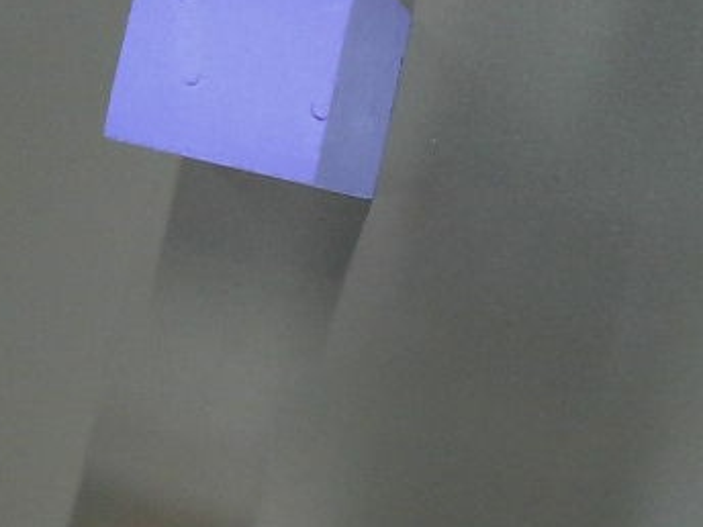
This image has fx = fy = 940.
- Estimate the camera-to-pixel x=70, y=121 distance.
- Approx. 33.2 centimetres
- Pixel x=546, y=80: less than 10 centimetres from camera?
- No
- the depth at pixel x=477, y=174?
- Approx. 29.5 centimetres
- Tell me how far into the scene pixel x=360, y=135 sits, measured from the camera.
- Approx. 27.8 centimetres
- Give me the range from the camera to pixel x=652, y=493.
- Approx. 28.2 centimetres
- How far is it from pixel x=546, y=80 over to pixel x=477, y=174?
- Approx. 3.6 centimetres
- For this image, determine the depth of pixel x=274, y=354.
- Approx. 31.4 centimetres
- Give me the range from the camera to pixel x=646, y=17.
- Approx. 28.0 centimetres
